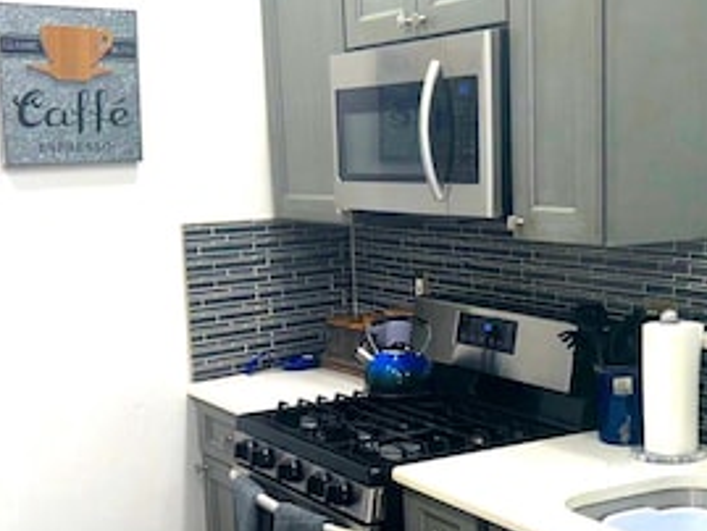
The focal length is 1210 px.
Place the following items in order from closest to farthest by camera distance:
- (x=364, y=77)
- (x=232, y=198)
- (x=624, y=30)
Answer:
(x=624, y=30), (x=364, y=77), (x=232, y=198)

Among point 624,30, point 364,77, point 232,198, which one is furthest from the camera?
point 232,198

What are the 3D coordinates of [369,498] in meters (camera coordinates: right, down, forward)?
(0.03, 0.50, 2.57)

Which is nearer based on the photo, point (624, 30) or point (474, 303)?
point (624, 30)

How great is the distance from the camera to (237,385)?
362 centimetres

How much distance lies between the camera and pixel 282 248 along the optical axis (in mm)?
3829

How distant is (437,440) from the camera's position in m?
2.76

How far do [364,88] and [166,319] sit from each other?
977 millimetres

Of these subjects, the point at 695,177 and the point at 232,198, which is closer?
the point at 695,177

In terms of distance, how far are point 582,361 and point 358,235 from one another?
1.28 m

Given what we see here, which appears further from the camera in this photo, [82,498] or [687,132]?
[82,498]

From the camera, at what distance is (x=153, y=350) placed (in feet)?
11.8

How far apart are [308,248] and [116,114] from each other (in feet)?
2.47

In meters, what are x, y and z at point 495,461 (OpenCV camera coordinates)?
(0.31, 0.43, 2.59)

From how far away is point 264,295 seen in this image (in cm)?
381

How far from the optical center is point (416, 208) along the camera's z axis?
2.92 metres

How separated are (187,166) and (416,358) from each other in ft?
2.95

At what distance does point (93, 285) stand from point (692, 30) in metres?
1.80

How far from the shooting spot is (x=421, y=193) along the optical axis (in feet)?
9.50

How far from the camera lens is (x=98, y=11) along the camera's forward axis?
3.42 meters

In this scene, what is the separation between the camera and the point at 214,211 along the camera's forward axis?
145 inches

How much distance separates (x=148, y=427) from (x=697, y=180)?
71.1 inches

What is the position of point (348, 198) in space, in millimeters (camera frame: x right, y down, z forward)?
(-9, -173, 3210)
